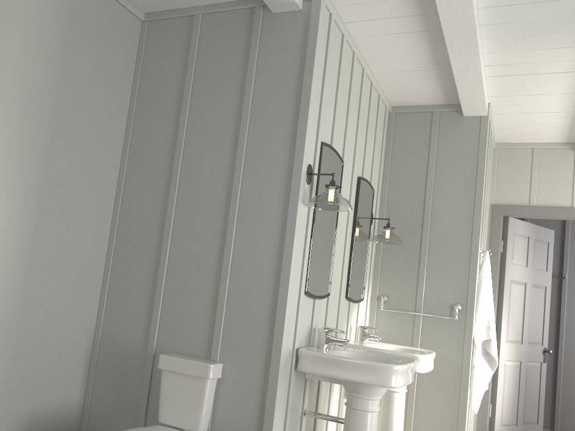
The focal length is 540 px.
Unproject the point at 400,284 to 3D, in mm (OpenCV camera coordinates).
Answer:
(875, 538, 4221)

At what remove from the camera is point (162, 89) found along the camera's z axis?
126 inches

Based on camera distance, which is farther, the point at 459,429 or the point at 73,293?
the point at 459,429

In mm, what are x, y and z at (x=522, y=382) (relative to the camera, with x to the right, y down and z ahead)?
(2157, 1541, 5045)

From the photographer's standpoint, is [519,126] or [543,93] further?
[519,126]

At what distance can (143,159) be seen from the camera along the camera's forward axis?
124 inches

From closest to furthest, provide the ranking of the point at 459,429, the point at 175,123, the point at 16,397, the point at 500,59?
the point at 16,397 < the point at 175,123 < the point at 500,59 < the point at 459,429

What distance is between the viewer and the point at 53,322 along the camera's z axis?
9.11ft

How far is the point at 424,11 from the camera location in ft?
9.85

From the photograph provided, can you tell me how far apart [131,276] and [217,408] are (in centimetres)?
90

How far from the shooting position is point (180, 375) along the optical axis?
268 cm

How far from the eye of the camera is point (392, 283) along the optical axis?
424cm

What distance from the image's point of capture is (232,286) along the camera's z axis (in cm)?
279

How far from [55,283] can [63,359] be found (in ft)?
1.40

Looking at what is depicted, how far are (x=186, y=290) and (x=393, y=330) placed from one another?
76.2 inches

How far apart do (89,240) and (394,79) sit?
2.39 metres

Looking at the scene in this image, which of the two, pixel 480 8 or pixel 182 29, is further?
pixel 182 29

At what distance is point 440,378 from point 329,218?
1.68 m

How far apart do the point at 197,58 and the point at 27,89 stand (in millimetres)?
980

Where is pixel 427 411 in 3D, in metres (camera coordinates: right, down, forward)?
(1.03, 1.44, 3.98)

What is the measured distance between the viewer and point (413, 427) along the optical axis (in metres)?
4.00

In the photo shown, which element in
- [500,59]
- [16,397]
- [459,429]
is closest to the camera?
[16,397]

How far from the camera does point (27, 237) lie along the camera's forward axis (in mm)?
2603
